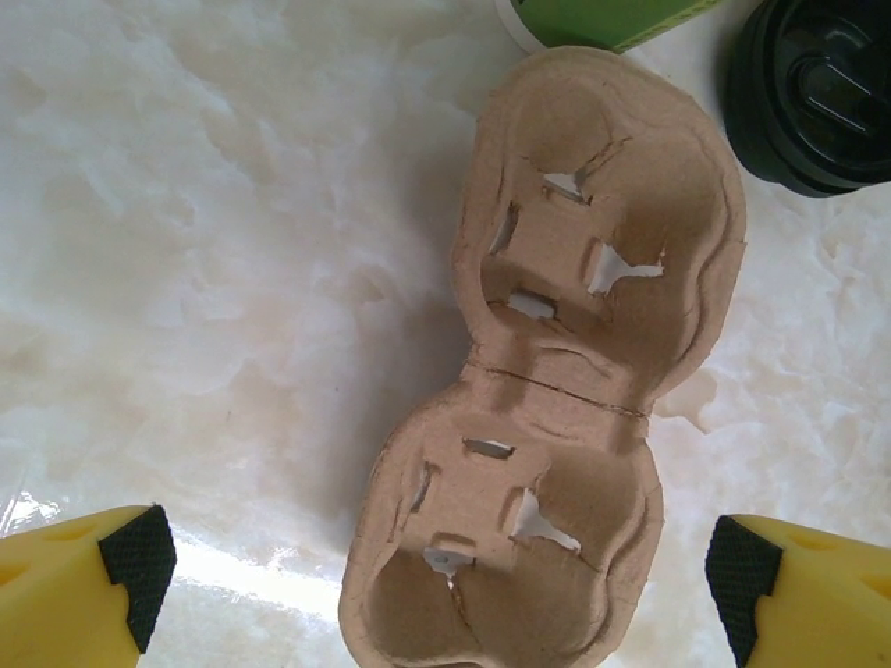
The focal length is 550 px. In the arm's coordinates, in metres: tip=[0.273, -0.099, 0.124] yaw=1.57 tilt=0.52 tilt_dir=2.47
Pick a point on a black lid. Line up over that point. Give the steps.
Black lid: pixel (809, 82)
Going straight down, the gripper lands at: (335, 416)
Error right in the picture ≈ 0.195 m
Error up in the picture ≈ 0.135 m
Picture right, in the arm's axes = (cos(yaw), sin(yaw)) = (cos(1.57), sin(1.57)) = (0.001, 1.000)
Picture up, in the arm's axes = (-sin(yaw), cos(yaw)) = (-1.000, 0.001)
Move = error right × picture right + error up × picture up = 0.195 × (0.001, 1.000) + 0.135 × (-1.000, 0.001) = (-0.135, 0.195) m
Target = tip + move = (0.273, -0.099) + (-0.135, 0.195) = (0.138, 0.096) m
Length of the move = √((-0.135)² + 0.195²) = 0.237 m
Already lined up (within 0.02 m)? 0.237 ≥ 0.02, so no
